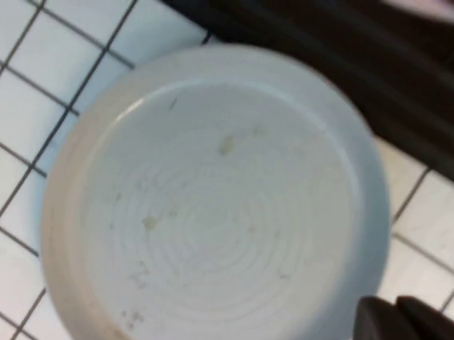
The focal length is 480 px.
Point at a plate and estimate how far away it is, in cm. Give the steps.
Location: (214, 215)
Opposite edges: (42, 214), (388, 214)
Size in pixels = 388 - 42 = 346 px
Real size ≈ 20.6 cm
Distance from the camera = focal length × real size / size in pixels = 480 × 20.6 / 346 = 28.6 cm
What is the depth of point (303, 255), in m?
0.29
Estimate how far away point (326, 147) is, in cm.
29.7
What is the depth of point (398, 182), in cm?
29.4
